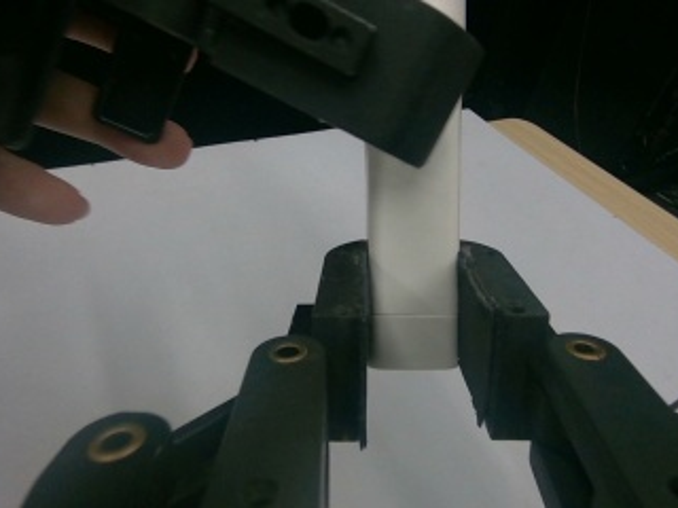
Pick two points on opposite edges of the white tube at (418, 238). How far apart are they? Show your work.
Actual size ~ 1.8 cm
Edge pixels: (369, 238), (458, 238)
Size in pixels = 458 - 369 = 89 px
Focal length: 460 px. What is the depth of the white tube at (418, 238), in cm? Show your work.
Depth = focal length * actual size / size in pixels = 460 * 1.8 / 89 = 9.3 cm
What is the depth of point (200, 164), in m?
0.36
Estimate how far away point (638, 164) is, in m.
1.62
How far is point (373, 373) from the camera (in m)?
0.24
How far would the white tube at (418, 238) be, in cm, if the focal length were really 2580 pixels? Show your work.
Depth = focal length * actual size / size in pixels = 2580 * 1.8 / 89 = 52.2 cm
